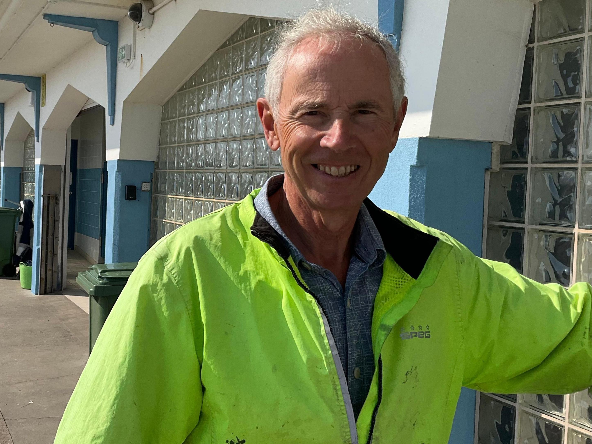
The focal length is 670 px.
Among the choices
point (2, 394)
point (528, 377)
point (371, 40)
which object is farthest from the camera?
point (2, 394)

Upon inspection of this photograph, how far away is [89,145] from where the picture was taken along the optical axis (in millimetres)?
13796

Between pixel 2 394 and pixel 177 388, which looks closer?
pixel 177 388

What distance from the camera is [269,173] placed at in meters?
4.96

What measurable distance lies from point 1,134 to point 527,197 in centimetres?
1360

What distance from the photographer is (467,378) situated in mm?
1800

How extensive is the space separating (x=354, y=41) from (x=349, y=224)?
17.0 inches

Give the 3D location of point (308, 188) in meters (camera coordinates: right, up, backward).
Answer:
(0.03, 0.08, -1.56)

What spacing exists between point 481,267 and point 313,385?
0.66 m

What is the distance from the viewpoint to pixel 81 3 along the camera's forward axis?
5.85m

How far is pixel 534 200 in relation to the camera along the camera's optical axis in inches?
122

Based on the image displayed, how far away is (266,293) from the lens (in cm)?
140

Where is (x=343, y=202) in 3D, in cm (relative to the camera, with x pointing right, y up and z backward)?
(11, 4, -156)

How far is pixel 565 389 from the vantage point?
1.84 meters

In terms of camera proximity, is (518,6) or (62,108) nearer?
(518,6)

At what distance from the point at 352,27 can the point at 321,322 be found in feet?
2.21

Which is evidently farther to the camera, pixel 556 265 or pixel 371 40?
pixel 556 265

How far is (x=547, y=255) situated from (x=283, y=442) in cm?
207

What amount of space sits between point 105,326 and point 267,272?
0.36 m

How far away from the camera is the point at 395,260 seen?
1608 millimetres

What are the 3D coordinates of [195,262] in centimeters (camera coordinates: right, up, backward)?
(-21, -8, -138)

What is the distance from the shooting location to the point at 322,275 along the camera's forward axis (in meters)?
1.56

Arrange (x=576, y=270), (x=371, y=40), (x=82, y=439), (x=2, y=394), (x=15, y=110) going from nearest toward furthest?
(x=82, y=439) → (x=371, y=40) → (x=576, y=270) → (x=2, y=394) → (x=15, y=110)
